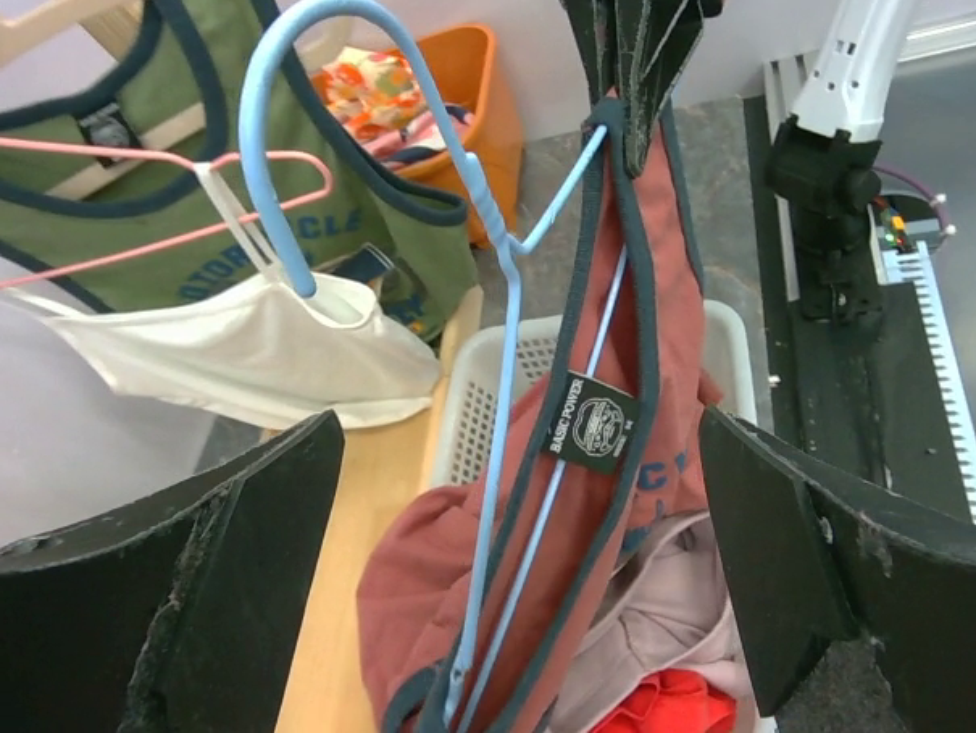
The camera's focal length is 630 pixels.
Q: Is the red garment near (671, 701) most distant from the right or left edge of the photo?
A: Left.
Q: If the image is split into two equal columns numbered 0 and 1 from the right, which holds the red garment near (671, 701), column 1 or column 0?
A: Column 0.
